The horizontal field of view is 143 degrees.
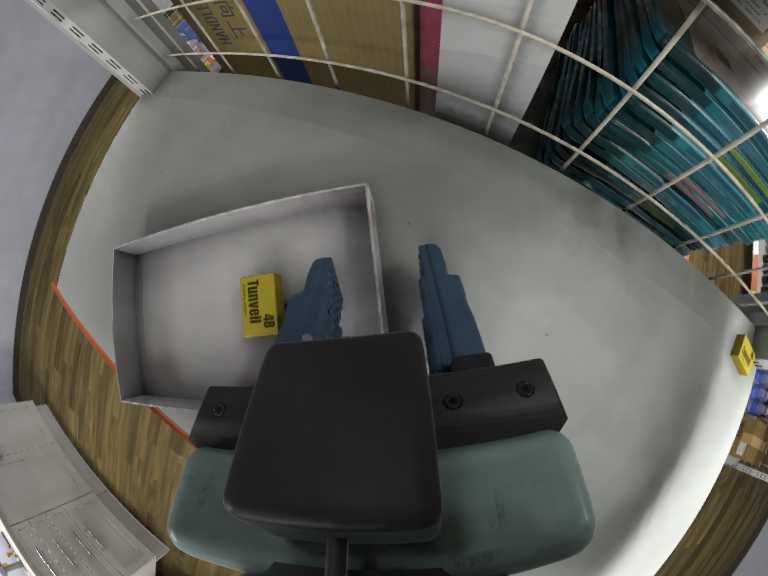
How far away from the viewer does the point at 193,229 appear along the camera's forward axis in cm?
17.1

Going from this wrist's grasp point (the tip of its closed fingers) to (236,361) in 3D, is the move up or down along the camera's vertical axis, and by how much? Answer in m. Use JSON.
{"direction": "down", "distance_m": 0.054}

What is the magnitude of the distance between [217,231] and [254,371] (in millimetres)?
96

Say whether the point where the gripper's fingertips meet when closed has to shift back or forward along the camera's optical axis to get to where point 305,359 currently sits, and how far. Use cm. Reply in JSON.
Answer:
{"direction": "back", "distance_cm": 10.5}

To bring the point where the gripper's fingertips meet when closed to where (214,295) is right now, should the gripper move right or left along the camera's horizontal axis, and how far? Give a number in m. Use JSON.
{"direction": "left", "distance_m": 0.109}

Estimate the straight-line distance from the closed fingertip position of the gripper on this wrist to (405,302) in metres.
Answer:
0.03

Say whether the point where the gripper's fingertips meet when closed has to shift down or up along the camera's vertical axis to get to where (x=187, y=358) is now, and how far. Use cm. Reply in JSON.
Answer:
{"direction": "down", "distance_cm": 5.6}

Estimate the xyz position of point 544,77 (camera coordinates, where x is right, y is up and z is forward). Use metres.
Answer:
(0.222, 0.291, 0.313)

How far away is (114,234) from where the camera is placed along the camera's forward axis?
0.658 feet

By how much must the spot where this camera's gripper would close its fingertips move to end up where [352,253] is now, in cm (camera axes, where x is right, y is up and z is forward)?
(-1.5, 1.2, 1.7)

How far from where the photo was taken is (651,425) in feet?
0.47

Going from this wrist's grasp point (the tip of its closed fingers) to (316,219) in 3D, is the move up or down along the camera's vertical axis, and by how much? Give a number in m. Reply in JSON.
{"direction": "up", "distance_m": 0.034}

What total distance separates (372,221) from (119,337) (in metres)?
0.20

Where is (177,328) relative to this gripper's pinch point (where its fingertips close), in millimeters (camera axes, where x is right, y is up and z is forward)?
(-143, -36, 24)

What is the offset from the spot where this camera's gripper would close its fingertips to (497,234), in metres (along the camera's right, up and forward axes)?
(0.069, 0.024, 0.012)

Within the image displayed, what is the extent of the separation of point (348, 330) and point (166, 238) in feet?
0.47

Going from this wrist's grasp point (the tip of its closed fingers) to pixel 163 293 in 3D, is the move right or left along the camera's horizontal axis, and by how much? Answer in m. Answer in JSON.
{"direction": "left", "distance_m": 0.160}

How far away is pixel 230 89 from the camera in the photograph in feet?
0.66

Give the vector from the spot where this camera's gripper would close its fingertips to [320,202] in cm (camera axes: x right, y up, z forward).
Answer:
(-3.3, 4.1, 0.9)

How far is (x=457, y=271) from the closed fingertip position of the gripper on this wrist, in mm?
46
